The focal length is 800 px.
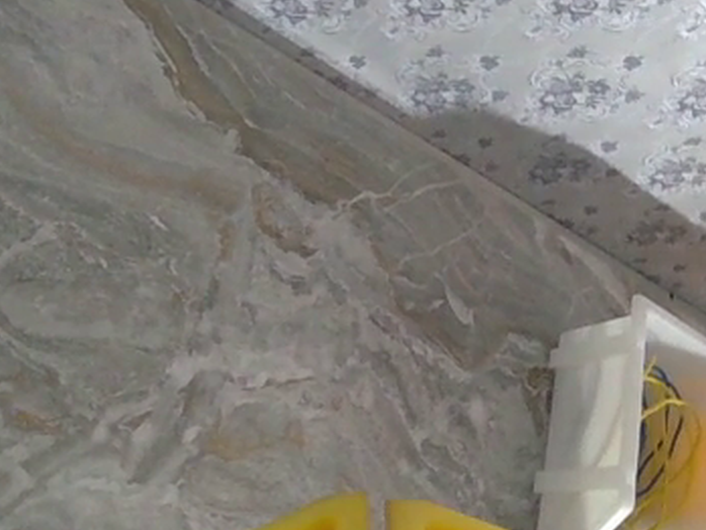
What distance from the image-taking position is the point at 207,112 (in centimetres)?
46.5

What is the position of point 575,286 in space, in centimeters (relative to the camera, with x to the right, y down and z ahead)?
(17.3, 1.6, 61.7)

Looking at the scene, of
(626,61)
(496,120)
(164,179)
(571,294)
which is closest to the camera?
(164,179)

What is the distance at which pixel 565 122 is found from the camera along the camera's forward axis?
1.769 feet

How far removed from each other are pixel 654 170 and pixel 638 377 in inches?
6.17

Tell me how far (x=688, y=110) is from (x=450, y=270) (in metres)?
0.186

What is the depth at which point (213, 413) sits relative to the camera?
0.420m

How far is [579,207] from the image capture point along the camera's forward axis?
2.062 ft

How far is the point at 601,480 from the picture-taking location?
1.602ft

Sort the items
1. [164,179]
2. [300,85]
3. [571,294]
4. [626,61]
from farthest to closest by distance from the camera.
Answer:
[571,294], [300,85], [626,61], [164,179]

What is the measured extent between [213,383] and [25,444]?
0.098 meters

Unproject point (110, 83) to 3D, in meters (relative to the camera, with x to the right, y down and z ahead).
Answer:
(-0.133, -0.099, 0.434)

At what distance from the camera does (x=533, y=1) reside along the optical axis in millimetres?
450

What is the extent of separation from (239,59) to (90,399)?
22.5 centimetres

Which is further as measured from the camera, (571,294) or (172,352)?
(571,294)

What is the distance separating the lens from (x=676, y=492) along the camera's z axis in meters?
0.563

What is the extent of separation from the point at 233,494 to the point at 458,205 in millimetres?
260

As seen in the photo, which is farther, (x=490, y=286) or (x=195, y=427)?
(x=490, y=286)

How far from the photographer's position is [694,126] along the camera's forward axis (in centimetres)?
51.8

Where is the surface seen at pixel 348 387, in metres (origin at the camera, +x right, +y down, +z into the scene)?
(-0.002, 0.072, 0.473)

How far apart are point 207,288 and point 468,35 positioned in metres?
0.220

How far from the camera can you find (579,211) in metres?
0.634
